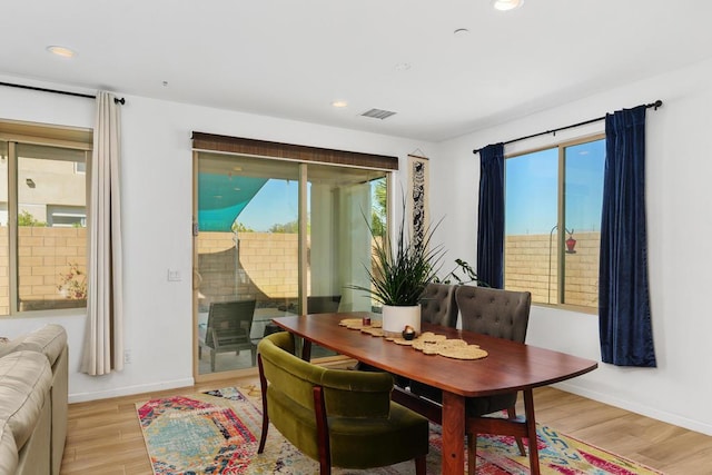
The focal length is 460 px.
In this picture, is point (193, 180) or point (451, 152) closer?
point (193, 180)

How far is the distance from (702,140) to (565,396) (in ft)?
7.61

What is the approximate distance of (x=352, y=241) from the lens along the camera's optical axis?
539cm

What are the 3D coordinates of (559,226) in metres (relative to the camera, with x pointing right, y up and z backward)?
(1.94, 0.11, -4.42)

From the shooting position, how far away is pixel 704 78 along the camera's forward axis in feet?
10.8

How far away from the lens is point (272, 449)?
288 centimetres

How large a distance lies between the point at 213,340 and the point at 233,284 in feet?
1.90

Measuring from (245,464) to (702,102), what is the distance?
3.94 metres

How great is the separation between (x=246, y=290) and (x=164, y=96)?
1.98m

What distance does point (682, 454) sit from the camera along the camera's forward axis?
2.93 metres

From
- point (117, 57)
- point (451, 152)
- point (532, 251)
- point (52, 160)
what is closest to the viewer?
point (117, 57)

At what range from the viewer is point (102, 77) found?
3609 millimetres

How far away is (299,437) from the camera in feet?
6.93

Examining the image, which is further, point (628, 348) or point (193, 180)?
point (193, 180)

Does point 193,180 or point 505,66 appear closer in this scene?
point 505,66

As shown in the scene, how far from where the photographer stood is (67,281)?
396 cm

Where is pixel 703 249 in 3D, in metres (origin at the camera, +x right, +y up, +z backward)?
(2.48, -0.09, -3.29)

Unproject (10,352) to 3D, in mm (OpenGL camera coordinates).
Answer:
(-1639, -544, -2189)

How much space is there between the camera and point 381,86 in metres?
3.82

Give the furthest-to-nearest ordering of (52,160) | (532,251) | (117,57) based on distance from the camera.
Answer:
1. (532,251)
2. (52,160)
3. (117,57)

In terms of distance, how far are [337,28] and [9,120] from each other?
2.78 metres

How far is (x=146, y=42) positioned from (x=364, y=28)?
1428 millimetres

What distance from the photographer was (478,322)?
10.3ft
